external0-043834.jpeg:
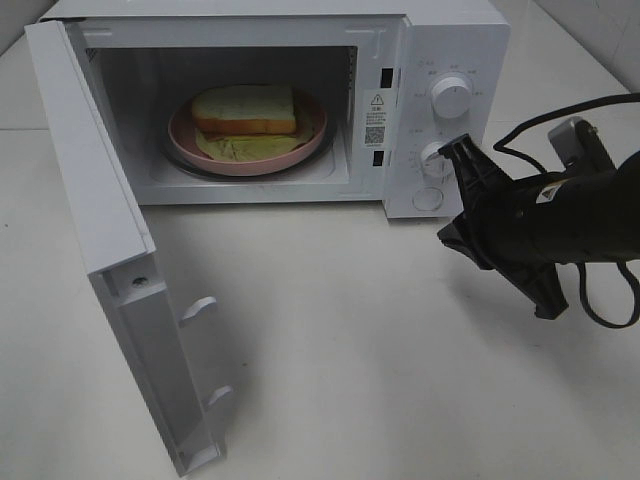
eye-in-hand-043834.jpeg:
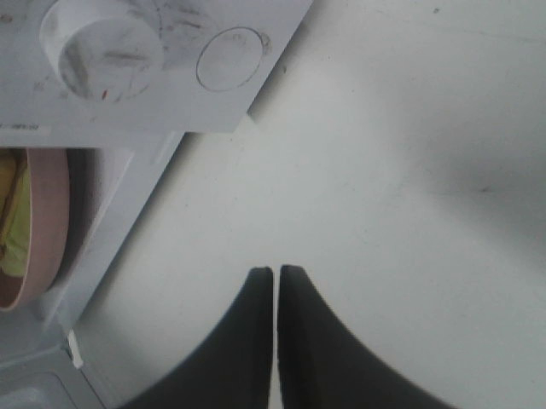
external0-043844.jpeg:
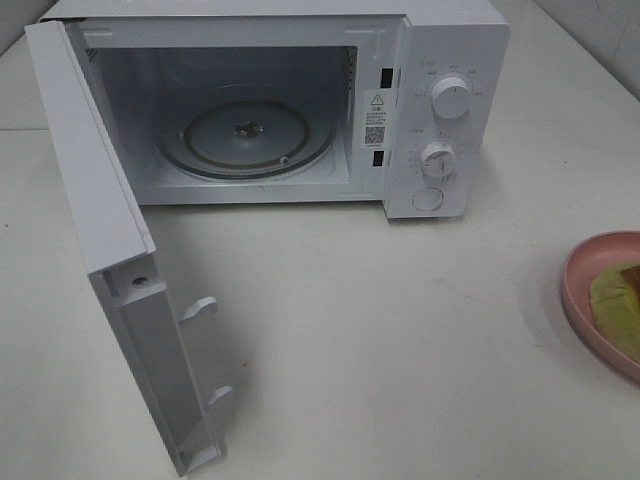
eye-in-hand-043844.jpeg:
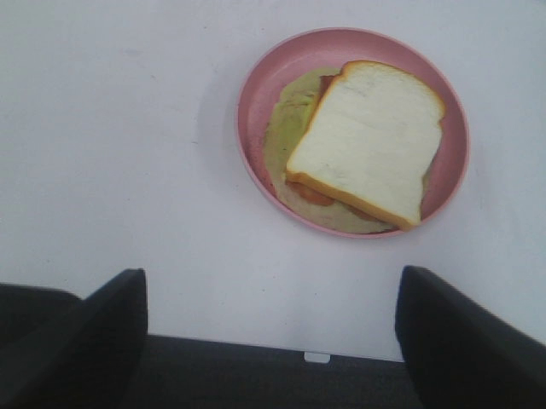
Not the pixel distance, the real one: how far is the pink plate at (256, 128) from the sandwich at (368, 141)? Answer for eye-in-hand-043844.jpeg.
As the crow flies, the pink plate at (256, 128) to the sandwich at (368, 141) is 10.4cm.
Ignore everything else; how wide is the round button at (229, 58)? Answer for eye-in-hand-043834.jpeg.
A gripper closing on the round button at (229, 58) needs an opening of about 3.5cm.
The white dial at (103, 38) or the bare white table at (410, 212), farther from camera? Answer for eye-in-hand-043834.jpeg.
Between the white dial at (103, 38) and the bare white table at (410, 212), the object deeper in the scene is the bare white table.
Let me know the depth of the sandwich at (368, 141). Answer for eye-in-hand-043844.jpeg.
The estimated depth of the sandwich at (368, 141) from the camera is 34.4cm.
